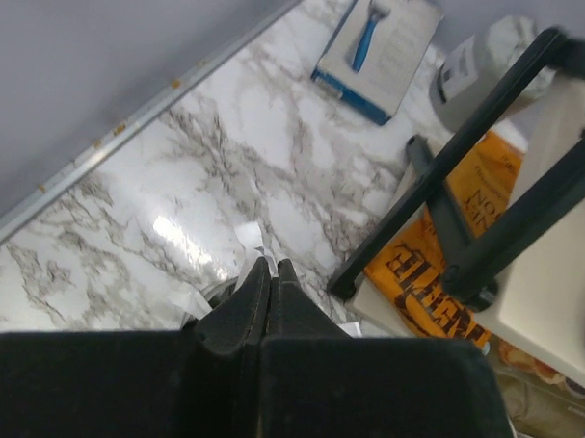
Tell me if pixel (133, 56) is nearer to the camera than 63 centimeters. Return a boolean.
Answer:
true
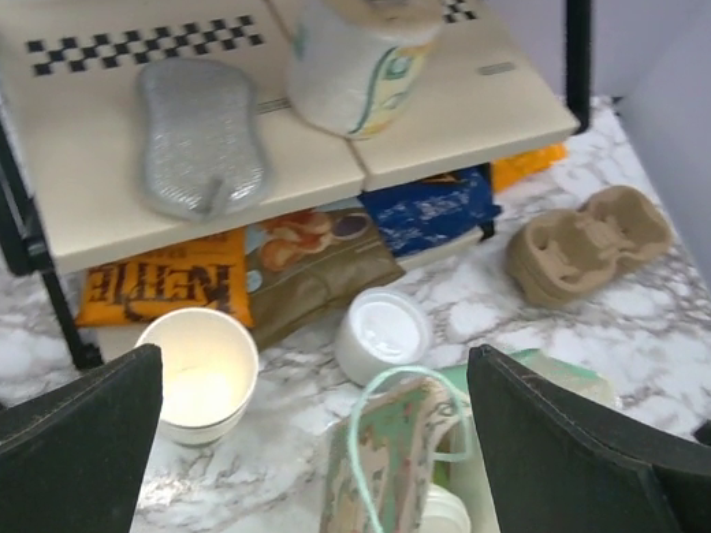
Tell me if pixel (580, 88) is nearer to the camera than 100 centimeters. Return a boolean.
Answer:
true
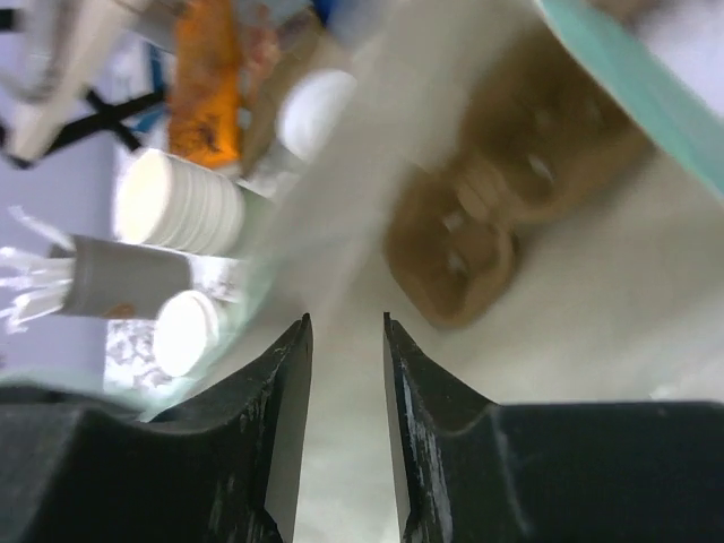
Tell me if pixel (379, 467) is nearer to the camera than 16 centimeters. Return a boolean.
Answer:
false
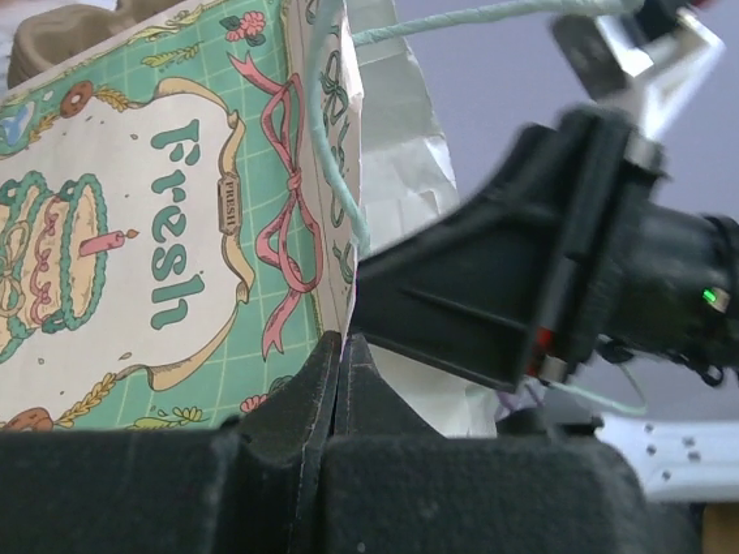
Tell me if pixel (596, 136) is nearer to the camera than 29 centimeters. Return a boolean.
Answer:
true
